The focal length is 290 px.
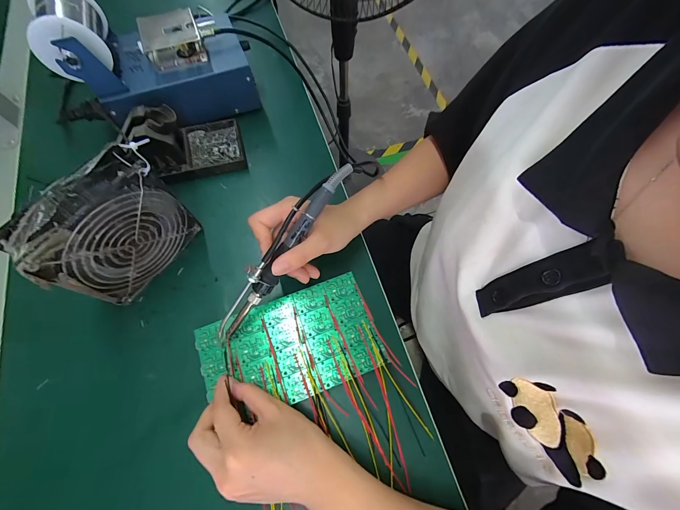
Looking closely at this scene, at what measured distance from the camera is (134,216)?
264 millimetres

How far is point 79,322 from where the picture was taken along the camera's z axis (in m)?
0.367

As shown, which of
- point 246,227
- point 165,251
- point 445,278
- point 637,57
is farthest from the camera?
point 246,227

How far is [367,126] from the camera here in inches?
55.53

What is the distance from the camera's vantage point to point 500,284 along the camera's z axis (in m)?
0.217

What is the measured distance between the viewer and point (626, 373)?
157 millimetres

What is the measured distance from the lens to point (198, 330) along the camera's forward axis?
298mm

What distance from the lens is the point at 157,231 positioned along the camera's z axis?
0.294 metres

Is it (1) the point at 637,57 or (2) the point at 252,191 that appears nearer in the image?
(1) the point at 637,57

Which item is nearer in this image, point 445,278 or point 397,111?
point 445,278

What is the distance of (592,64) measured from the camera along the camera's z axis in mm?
172

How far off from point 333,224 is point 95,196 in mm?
198

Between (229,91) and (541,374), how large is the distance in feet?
1.466

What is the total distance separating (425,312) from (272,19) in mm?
551

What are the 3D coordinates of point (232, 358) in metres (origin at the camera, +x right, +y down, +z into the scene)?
(-0.107, 0.102, 0.290)

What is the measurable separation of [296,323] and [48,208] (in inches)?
8.85

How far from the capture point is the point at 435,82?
1549mm

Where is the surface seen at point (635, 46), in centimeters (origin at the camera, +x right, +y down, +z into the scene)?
(16.0, -11.3, 15.8)

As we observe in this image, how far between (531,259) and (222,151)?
0.375m

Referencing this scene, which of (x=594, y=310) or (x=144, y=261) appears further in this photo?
(x=144, y=261)

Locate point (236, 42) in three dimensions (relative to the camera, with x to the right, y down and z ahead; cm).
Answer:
(-13.4, -27.4, 37.7)

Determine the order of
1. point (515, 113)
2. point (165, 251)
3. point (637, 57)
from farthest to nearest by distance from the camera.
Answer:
1. point (165, 251)
2. point (515, 113)
3. point (637, 57)

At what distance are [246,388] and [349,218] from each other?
0.191 metres
